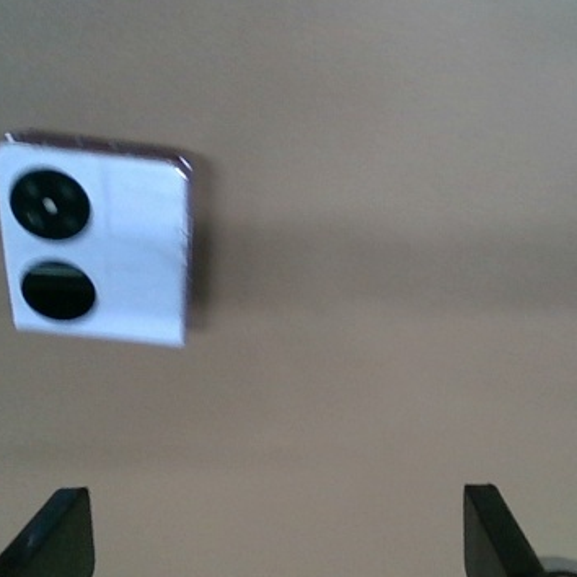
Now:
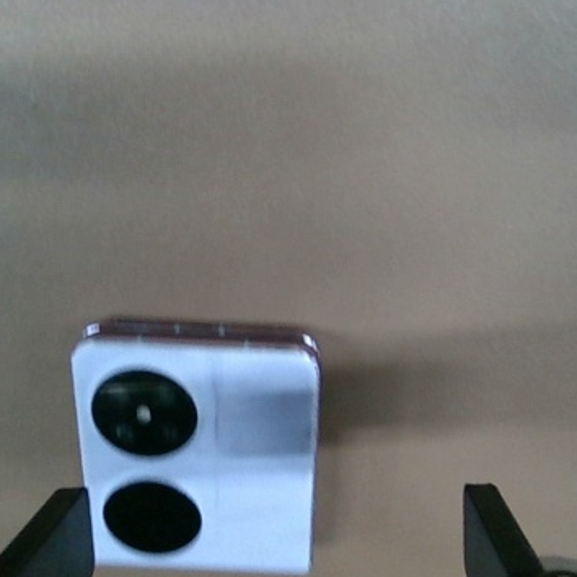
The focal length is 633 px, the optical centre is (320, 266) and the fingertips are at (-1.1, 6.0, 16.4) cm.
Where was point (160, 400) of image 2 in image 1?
[62, 194]
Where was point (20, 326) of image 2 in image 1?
out of view
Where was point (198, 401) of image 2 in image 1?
[92, 198]
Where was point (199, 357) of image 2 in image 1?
[93, 162]
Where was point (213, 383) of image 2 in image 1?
[104, 184]
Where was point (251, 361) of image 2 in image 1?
[134, 169]
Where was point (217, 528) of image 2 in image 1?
[108, 303]
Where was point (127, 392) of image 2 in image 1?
[37, 186]
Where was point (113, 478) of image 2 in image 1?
[27, 256]
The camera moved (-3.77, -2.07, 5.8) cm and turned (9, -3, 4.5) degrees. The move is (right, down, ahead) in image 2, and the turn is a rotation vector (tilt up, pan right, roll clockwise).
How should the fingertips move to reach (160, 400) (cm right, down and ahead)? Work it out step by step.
Match in image 1: (62, 194)
Lens distortion: small
Without the rotation = (62, 194) rotated by (-9, 3, -4.5) degrees = (100, 313)
Shift in y = 313 - 400 = -87 px
Pixels from centre = 313 - 266 = 47 px
Depth = (focal length × move down - pixels from centre × move ahead) / shift = (633 × (-2.07) - 47 × 5.8) / (-87) = (-1310.31 - 272.6) / (-87) = -1582.91 / (-87) = 18.2 cm
Right of the camera = (x - centre x) × depth / focal length = (160 - 320) × 18.2 / 633 = -4.6 cm
Down from the camera = (y - centre y) × depth / focal length = (400 - 266) × 18.2 / 633 = 3.9 cm
Offset = (right, down, depth) - fingertips = (-4.6, 3.9, 18.2) - (-1.1, 6.0, 16.4) = (-3.5, -2.1, 1.8) cm
Between the fingers? no
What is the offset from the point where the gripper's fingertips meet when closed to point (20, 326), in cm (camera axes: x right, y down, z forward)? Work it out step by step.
Match in image 1: out of view, so can't triangulate
Depth ≈ 19.2 cm
Right of the camera = (x - centre x) × depth / focal length = (20 - 320) × 19.2 / 633 = -9.1 cm
Down from the camera = (y - centre y) × depth / focal length = (326 - 266) × 19.2 / 633 = 1.8 cm
Offset = (right, down, depth) - fingertips = (-9.1, 1.8, 19.2) - (-1.1, 6.0, 16.4) = (-8.0, -4.2, 2.8) cm
Between the fingers? no
